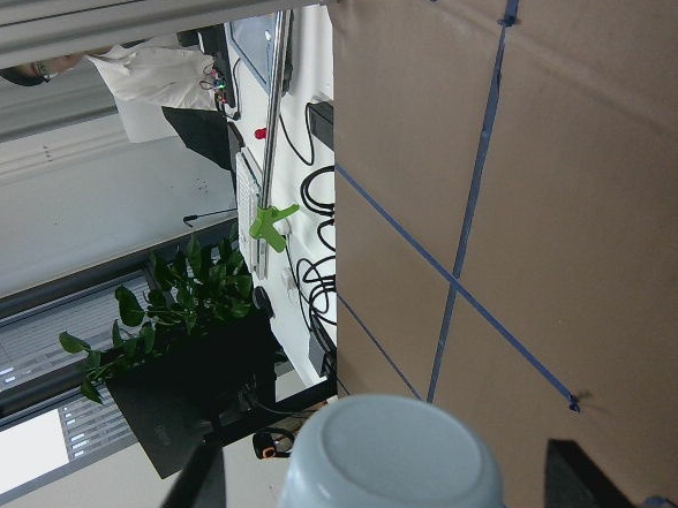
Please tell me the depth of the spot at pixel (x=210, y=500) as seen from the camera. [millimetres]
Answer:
131
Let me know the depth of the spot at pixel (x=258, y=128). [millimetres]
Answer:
1123
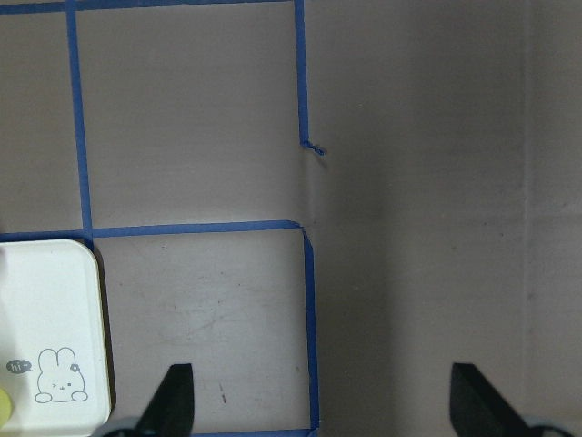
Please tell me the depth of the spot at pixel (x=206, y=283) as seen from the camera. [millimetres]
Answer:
465
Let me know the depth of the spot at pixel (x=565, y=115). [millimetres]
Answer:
452
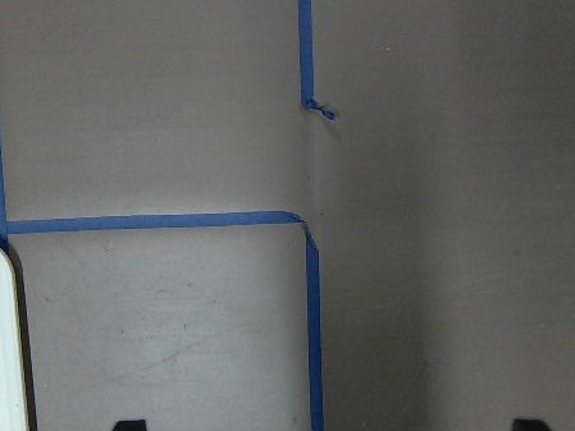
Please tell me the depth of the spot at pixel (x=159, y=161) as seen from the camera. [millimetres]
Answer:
454
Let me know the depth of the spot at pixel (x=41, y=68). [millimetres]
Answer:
448
